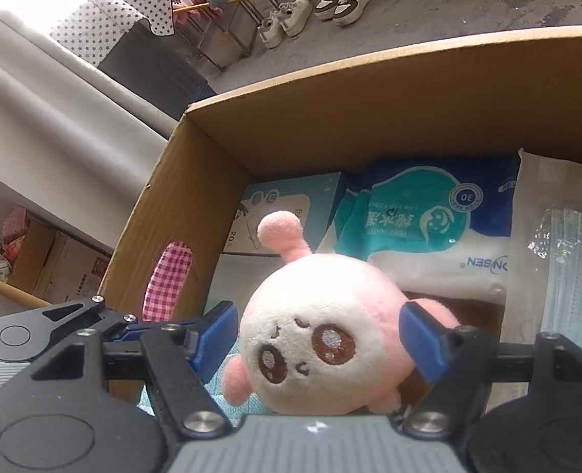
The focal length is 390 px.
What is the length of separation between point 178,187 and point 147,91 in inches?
49.34

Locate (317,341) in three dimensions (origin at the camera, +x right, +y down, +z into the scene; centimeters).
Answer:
(1.2, 4.8, 17.0)

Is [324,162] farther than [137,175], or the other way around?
[137,175]

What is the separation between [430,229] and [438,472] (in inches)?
7.65

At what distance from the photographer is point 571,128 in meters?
0.18

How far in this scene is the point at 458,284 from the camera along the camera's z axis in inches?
7.80

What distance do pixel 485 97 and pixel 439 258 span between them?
0.10 m

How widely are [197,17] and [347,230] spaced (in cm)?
221.7

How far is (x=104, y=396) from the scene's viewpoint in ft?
0.22

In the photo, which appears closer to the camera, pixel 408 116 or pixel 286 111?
pixel 408 116

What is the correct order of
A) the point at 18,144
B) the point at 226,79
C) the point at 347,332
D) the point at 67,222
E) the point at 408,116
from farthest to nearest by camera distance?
1. the point at 226,79
2. the point at 67,222
3. the point at 18,144
4. the point at 408,116
5. the point at 347,332

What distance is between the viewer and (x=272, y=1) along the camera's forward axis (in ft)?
5.92

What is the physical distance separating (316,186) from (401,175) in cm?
7.9

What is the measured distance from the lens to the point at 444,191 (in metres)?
0.23

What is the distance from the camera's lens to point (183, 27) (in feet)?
6.15

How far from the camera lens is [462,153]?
0.24 metres

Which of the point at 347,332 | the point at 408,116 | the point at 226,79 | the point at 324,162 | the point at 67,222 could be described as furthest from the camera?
the point at 226,79

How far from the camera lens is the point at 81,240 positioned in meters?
1.36

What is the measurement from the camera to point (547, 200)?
0.580 feet

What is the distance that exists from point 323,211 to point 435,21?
1.14m

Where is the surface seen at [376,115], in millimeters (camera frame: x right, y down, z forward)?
(57, -81, 244)

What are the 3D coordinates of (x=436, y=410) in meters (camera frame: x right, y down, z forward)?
(0.027, 0.033, 0.064)
